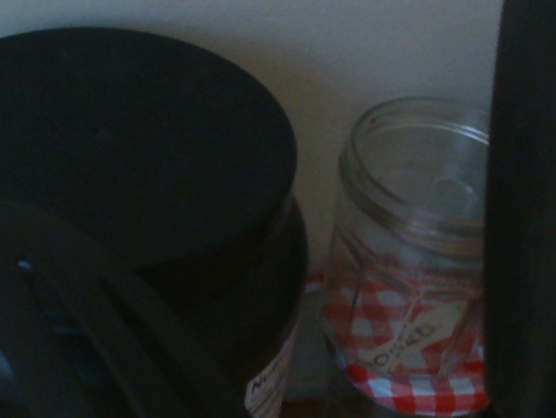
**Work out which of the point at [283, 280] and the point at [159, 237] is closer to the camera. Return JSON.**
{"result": "point at [159, 237]"}

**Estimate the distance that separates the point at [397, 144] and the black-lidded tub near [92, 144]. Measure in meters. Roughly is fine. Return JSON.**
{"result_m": 0.14}

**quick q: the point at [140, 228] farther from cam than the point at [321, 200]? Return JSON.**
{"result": false}

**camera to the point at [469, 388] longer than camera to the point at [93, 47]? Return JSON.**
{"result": true}

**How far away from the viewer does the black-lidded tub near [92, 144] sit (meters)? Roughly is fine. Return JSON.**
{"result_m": 0.25}

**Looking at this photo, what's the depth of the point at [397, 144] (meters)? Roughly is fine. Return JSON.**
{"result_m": 0.35}

